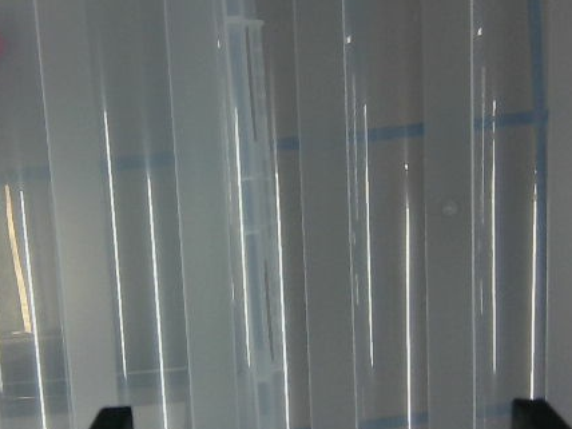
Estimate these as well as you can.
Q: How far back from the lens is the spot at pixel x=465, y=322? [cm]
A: 32.6 cm.
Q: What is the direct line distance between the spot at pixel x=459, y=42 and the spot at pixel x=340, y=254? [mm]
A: 121 mm.
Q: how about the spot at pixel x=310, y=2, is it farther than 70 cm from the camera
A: No.
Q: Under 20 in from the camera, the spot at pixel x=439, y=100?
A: Yes.
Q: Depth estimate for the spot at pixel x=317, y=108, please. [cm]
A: 30.3 cm.
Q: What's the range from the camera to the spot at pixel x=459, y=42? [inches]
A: 11.9 in.
